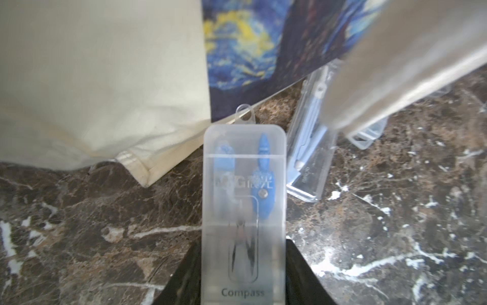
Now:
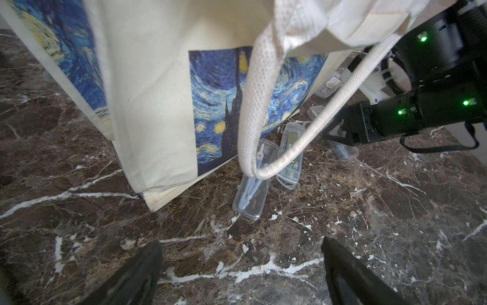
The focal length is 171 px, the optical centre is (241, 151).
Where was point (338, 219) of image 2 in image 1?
[431, 199]
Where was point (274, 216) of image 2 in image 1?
[335, 194]
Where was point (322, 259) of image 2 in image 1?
[399, 257]
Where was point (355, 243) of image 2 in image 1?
[451, 235]
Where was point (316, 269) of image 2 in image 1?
[390, 270]
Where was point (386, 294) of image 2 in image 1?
on the gripper
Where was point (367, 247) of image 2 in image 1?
[467, 241]
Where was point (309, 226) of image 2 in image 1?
[386, 210]
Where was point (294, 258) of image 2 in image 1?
[359, 256]
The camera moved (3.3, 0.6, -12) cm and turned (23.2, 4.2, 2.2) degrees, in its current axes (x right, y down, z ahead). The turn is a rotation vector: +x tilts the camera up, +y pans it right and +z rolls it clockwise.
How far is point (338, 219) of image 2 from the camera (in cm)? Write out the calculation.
In image 1: (431, 199)
Lens distortion: small, but non-square pixels can throw off triangulation
Estimated depth ≈ 28.6 cm
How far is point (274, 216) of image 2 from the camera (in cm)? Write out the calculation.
In image 1: (335, 194)
Lens distortion: small
Without the rotation = (335, 194) rotated by (-23.2, -4.2, -2.2) degrees = (340, 273)
Disparity in x = 340 − 274 = 66 px
Pixels from centre = 340 − 241 = 99 px
Depth = (focal length × move right − pixels from centre × move ahead) ÷ disparity = (171 × 3.3 − 99 × (-12)) ÷ 66 = (564.3 − (-1188)) ÷ 66 = 1752.3 ÷ 66 = 26.6 cm
